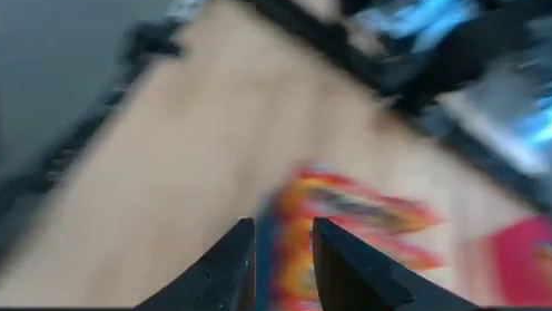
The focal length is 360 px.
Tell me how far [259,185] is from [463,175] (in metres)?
0.43

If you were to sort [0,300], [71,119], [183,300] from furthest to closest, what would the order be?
[71,119] → [0,300] → [183,300]

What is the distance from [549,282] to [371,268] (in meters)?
0.58

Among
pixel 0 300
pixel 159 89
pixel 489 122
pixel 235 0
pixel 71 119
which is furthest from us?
pixel 489 122

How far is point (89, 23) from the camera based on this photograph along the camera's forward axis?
0.37 metres

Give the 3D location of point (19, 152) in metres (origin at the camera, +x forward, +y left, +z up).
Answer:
(0.263, 0.197, 0.003)

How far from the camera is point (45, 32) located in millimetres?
341

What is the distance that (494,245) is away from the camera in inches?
22.23

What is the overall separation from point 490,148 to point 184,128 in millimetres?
624

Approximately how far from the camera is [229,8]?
1.671ft

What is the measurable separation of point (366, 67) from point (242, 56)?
230 mm

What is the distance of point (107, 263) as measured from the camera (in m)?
0.27

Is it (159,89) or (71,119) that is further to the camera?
(159,89)

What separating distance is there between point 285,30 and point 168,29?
198mm

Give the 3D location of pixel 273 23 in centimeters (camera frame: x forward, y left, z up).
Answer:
(54.9, 0.6, 19.6)

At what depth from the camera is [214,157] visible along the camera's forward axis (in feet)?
1.21

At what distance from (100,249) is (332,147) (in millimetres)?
313

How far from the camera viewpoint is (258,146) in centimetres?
41.3

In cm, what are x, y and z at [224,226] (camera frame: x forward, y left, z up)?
(33.8, 5.0, -6.7)

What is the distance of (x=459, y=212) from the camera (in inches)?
22.85

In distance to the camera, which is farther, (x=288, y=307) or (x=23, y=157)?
(x=23, y=157)

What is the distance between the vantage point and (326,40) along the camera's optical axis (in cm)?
57.7

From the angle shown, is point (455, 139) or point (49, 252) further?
point (455, 139)
